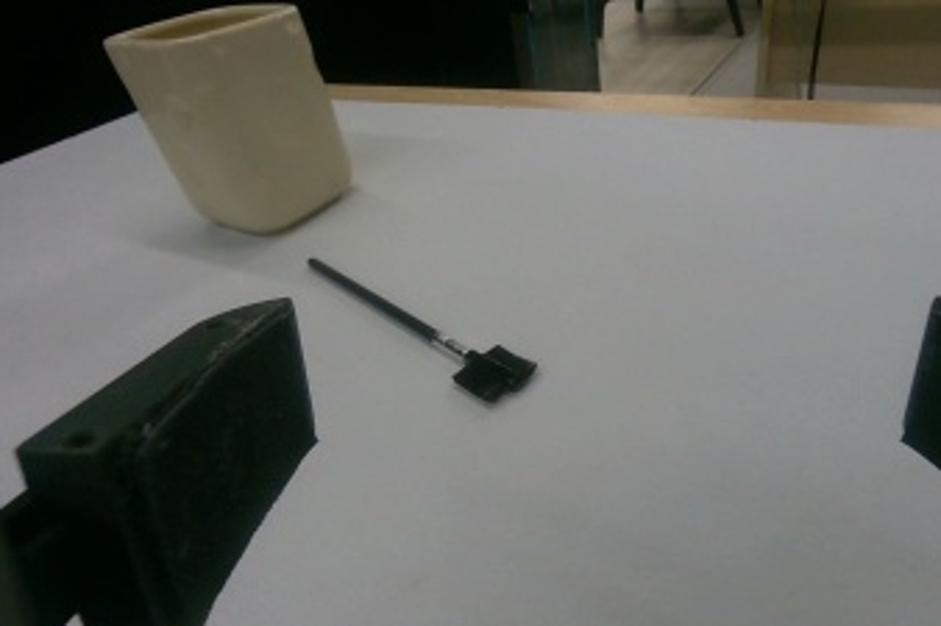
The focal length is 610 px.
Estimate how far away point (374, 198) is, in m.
0.382
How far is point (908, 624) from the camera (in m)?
0.146
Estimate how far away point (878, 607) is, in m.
0.150
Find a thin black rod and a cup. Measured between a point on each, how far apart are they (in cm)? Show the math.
Thin black rod: pixel (371, 299), depth ~ 28.4 cm
Cup: pixel (215, 65), depth ~ 29.7 cm
Offset across the image ~ 14.2 cm
Depth offset = 29.7 - 28.4 = 1.3 cm
Straight-line distance = sqrt(offset across the image**2 + depth offset**2) = sqrt(14.2**2 + 1.3**2) = 14.3 cm
